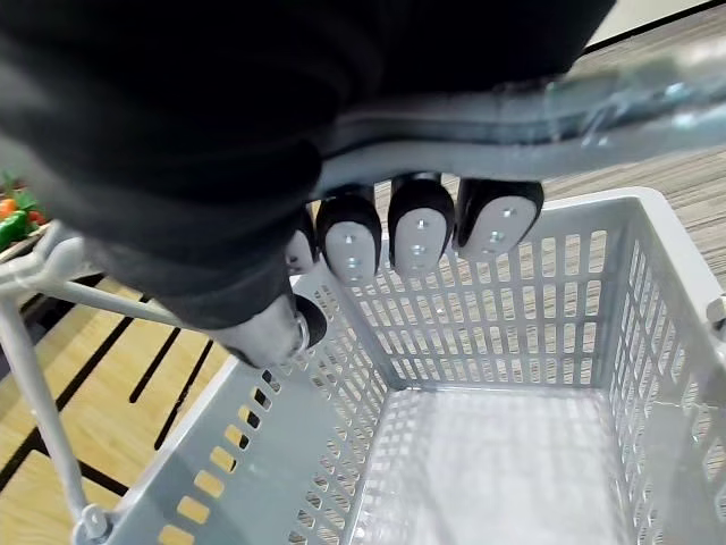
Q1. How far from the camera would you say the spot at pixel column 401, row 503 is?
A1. 322 mm

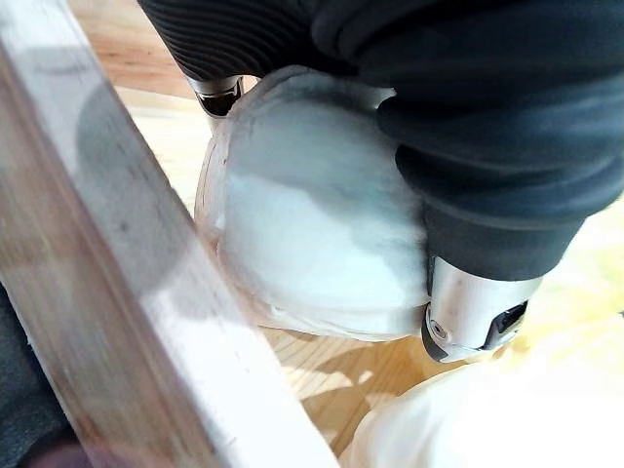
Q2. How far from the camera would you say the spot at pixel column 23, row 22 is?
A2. 72 mm

